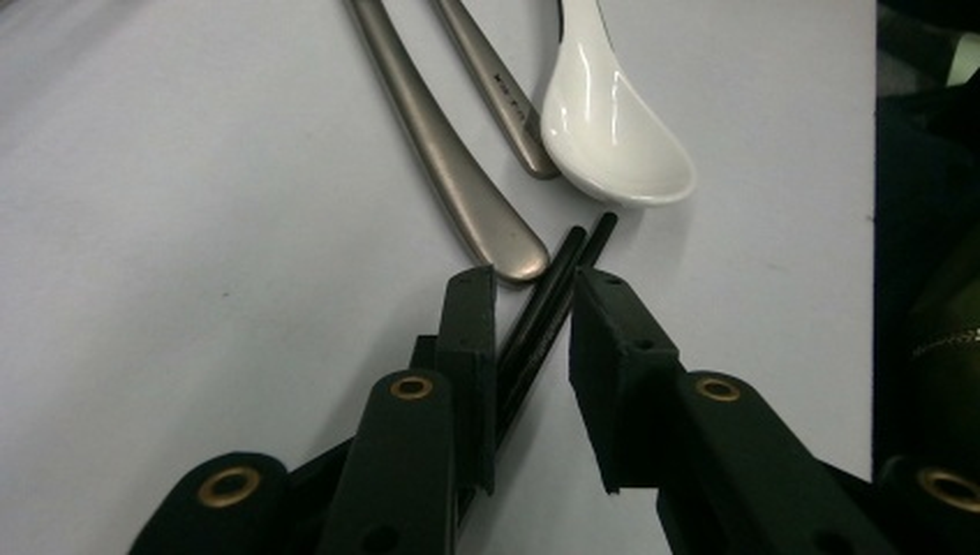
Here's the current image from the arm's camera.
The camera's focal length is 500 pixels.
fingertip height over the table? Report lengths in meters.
0.017 m
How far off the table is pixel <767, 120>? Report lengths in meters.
0.000 m
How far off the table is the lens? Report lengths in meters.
0.121 m
